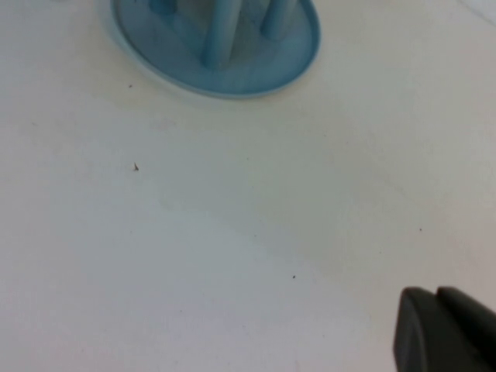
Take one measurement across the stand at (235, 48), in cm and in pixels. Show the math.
True size ≈ 17.1 cm
Opposite edges: (129, 48), (318, 48)
Size in pixels = 318 − 129 = 189 px
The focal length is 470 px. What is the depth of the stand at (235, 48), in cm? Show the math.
Distance from the camera = focal length × true size ÷ size in pixels = 470 × 17.1 ÷ 189 = 42.5 cm
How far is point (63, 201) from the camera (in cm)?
32.0
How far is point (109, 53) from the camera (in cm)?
38.2
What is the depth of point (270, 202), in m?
0.360
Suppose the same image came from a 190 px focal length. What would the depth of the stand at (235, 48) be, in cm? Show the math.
Distance from the camera = focal length × true size ÷ size in pixels = 190 × 17.1 ÷ 189 = 17.2 cm
